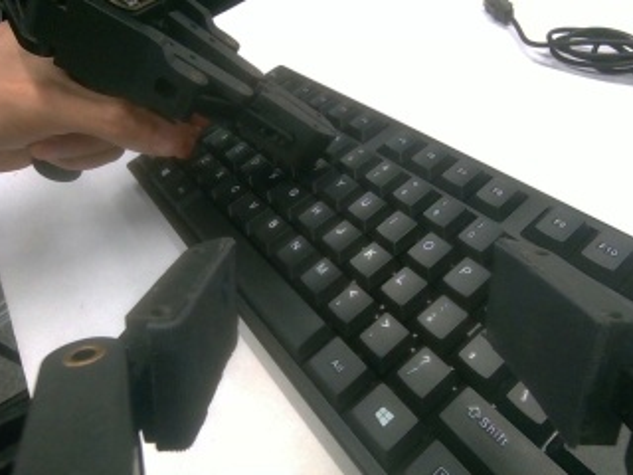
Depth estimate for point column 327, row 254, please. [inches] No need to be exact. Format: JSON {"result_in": 7}
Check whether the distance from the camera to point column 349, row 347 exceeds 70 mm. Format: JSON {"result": true}
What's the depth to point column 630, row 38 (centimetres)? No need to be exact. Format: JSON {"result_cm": 24}
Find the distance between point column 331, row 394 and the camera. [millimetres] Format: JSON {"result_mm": 147}
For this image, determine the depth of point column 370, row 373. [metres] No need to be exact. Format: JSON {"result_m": 0.15}
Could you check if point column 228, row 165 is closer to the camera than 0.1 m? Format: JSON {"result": false}
